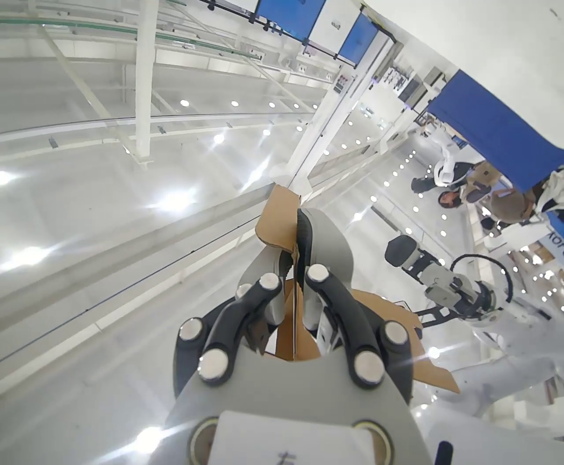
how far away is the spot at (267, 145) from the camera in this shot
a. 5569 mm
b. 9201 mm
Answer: a
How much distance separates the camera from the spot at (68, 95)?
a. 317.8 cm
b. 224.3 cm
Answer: a
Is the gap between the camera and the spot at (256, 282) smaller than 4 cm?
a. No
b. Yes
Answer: a
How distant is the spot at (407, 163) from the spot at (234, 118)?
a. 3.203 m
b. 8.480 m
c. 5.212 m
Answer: c
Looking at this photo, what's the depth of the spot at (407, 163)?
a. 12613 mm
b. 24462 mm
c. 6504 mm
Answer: c
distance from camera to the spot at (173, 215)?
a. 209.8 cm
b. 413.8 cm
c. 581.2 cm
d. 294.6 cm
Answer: b
